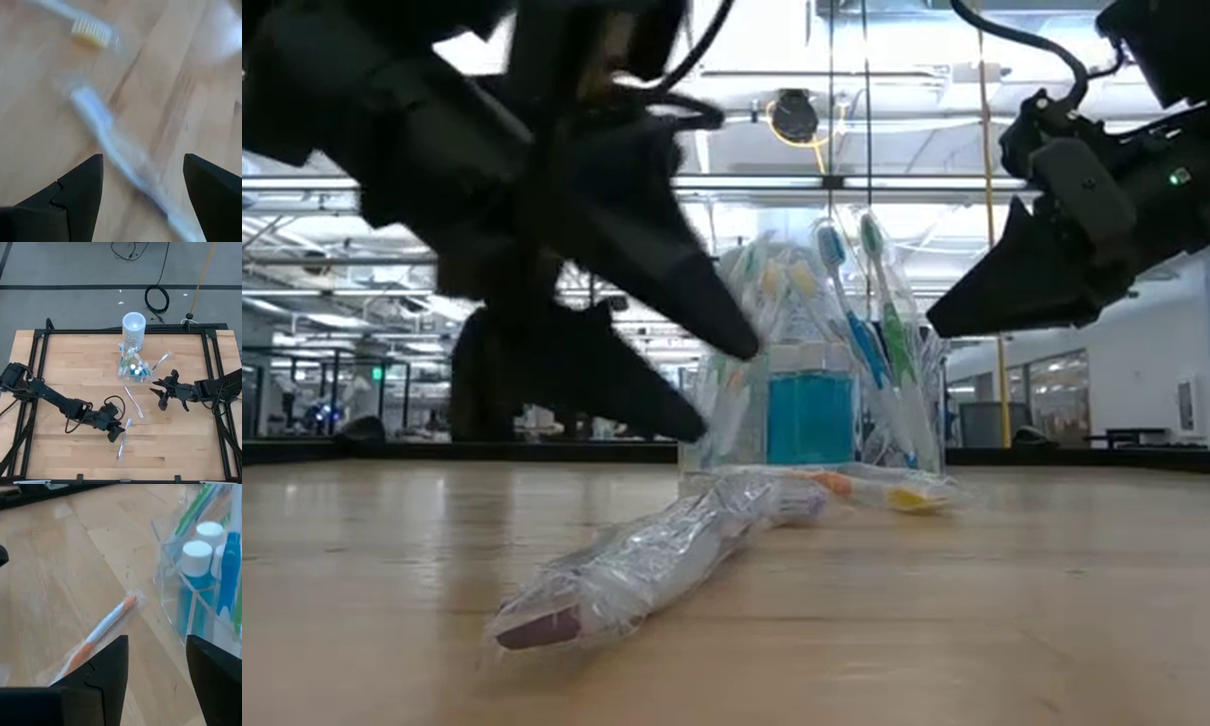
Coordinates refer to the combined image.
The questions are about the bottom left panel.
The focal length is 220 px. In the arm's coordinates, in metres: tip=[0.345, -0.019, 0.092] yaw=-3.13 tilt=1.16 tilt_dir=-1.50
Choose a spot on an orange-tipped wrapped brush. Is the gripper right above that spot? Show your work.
Orange-tipped wrapped brush: at (96, 635)
Going straight down, the gripper lands at: (162, 714)
Error right in the image ≈ -0.061 m
Error up in the image ≈ 0.073 m
Image right, in the arm's axes = (cos(yaw), sin(yaw)) = (cos(-3.13), sin(-3.13)) = (-1.000, -0.012)
Image up, in the arm's axes = (-sin(yaw), cos(yaw)) = (0.012, -1.000)
Move = error right × image right + error up × image up = -0.061 × (-1.000, -0.012) + 0.073 × (0.012, -1.000) = (0.062, -0.072) m
Target = tip + move = (0.345, -0.019) + (0.062, -0.072) = (0.407, -0.091) m
Length of the move = √(0.062² + (-0.072)²) = 0.095 m
Lined up (within 0.02 m)? 0.095 ≥ 0.02, so no
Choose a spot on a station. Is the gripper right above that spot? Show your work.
Station: at (223, 578)
Going straight down, the gripper lands at: (162, 714)
Error right in the image ≈ 0.048 m
Error up in the image ≈ 0.053 m
Image right, in the arm's axes = (cos(yaw), sin(yaw)) = (cos(-3.13), sin(-3.13)) = (-1.000, -0.012)
Image up, in the arm's axes = (-sin(yaw), cos(yaw)) = (0.012, -1.000)
Move = error right × image right + error up × image up = 0.048 × (-1.000, -0.012) + 0.053 × (0.012, -1.000) = (-0.047, -0.054) m
Target = tip + move = (0.345, -0.019) + (-0.047, -0.054) = (0.298, -0.073) m
Length of the move = √((-0.047)² + (-0.054)²) = 0.072 m
Lined up (within 0.02 m)? 0.072 ≥ 0.02, so no
